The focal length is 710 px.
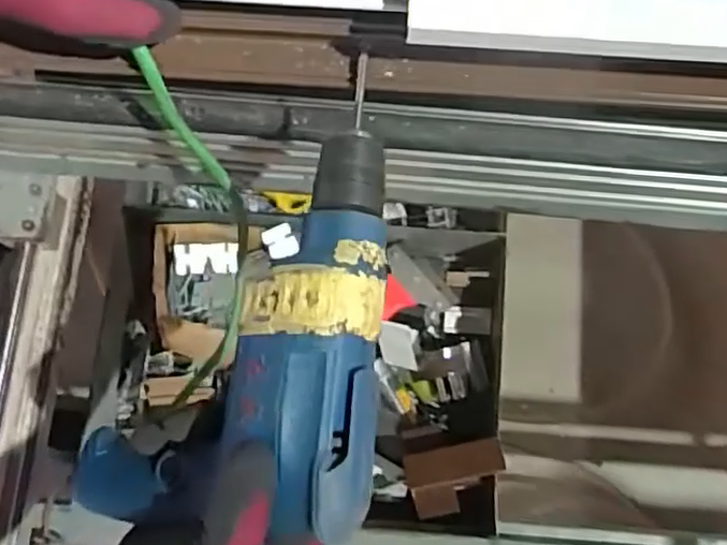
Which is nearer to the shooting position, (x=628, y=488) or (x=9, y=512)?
(x=9, y=512)

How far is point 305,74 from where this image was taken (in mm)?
391

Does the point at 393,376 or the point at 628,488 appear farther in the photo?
the point at 628,488

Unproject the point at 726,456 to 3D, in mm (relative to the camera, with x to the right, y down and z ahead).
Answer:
(625, 317, 1227)

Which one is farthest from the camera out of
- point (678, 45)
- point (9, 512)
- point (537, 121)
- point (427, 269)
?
point (427, 269)

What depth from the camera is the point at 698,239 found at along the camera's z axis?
50.73 inches

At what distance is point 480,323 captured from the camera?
75.9 cm

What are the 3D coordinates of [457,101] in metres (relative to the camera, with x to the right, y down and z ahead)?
(0.062, -0.113, 0.470)

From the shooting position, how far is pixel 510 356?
1.273 m

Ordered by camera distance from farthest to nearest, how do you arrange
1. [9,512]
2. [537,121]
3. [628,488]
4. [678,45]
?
[628,488], [9,512], [537,121], [678,45]

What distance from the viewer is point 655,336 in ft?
4.159

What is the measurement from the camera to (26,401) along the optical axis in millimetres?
572

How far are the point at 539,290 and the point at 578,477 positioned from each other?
0.335 m

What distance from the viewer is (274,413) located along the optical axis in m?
0.328

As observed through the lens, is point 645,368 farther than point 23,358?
Yes

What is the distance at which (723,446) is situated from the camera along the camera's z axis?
1.226 meters

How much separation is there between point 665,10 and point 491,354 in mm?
468

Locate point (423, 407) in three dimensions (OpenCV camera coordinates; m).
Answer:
(0.063, 0.142, 0.751)

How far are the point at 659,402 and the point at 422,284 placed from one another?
0.722 meters

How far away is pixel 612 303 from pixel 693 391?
20.1 cm

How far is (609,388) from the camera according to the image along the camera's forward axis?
4.064 ft

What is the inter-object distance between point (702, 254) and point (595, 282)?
7.84 inches

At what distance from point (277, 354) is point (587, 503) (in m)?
0.977
